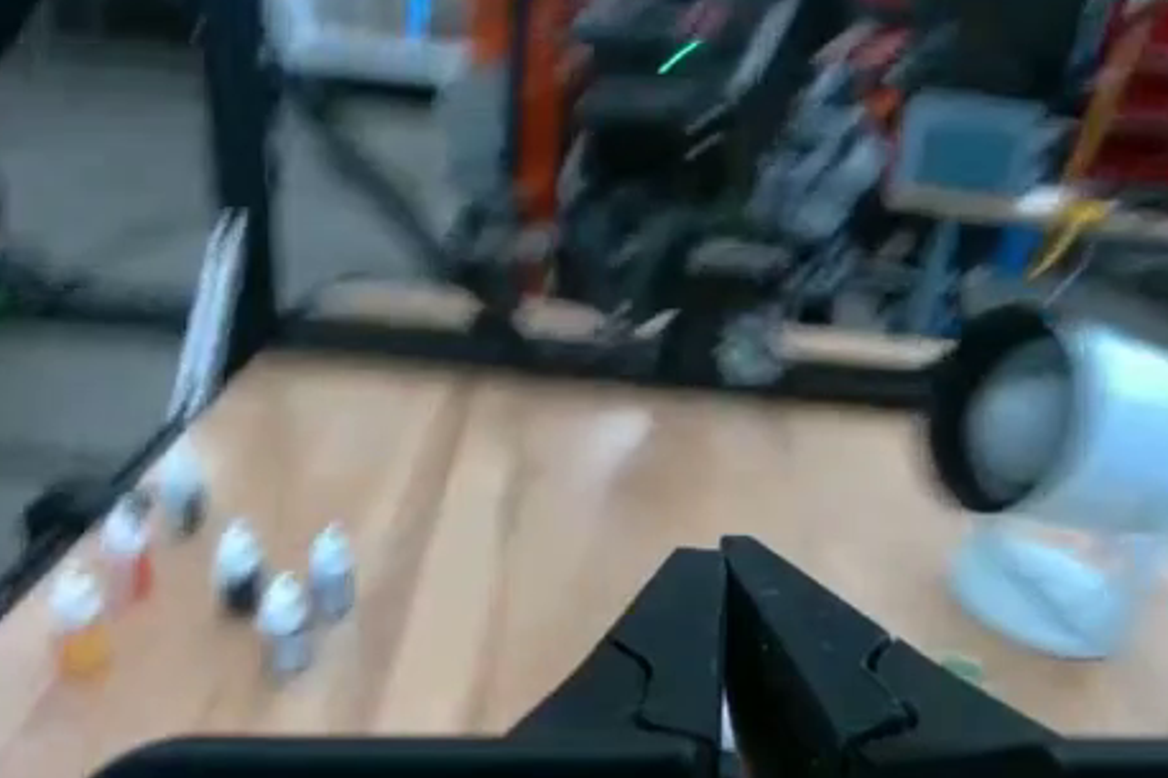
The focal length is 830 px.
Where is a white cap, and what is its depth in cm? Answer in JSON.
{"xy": [77, 590], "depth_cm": 35.0}
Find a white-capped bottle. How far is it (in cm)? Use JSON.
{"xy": [332, 582], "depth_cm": 40.2}
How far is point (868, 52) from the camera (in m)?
2.092
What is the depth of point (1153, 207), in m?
2.426
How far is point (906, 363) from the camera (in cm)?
76.7
